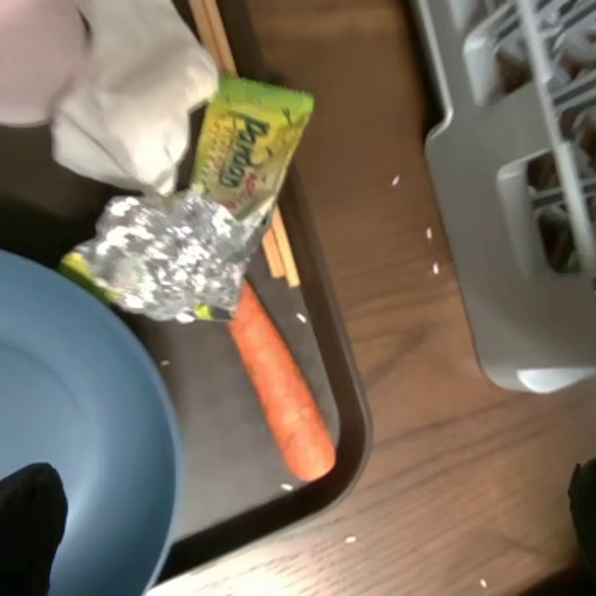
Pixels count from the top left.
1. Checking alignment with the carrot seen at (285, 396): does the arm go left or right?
left
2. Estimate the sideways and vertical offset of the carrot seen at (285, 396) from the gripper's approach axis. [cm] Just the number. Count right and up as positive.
[-1.8, -9.4]
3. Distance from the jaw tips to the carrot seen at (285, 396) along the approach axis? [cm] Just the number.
15.6
